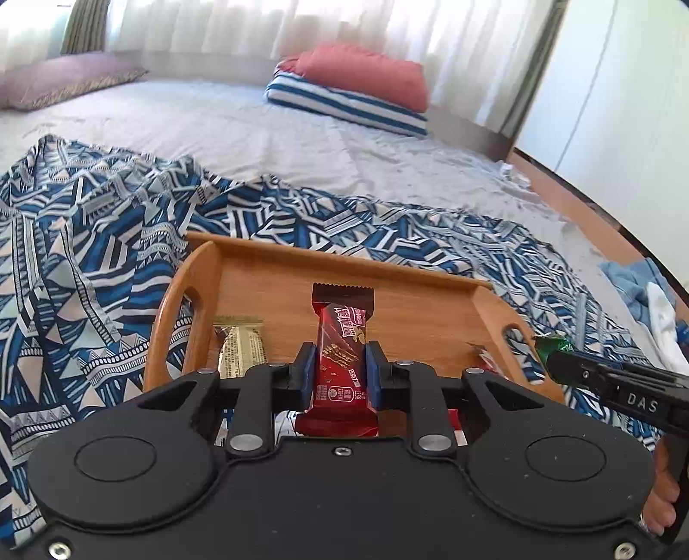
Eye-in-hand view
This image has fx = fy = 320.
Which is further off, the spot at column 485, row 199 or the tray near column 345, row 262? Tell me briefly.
The spot at column 485, row 199 is further away.
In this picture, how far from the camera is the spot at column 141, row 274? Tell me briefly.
Approximately 9.7 in.
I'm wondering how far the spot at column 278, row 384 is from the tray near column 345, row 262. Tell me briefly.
Close to 9.5 in.
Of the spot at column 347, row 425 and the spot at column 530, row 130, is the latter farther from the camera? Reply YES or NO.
YES
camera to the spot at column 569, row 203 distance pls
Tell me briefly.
The depth is 41.3 in.
